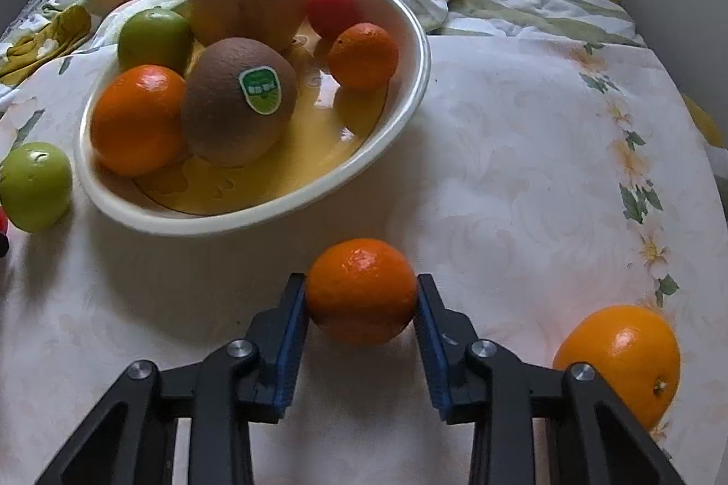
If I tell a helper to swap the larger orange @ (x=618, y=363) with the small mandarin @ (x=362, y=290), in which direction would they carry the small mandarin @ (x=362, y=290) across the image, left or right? right
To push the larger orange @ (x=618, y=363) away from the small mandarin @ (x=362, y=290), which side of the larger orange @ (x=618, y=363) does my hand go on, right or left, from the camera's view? left
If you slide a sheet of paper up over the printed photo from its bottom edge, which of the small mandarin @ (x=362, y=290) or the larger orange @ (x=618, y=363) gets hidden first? the larger orange
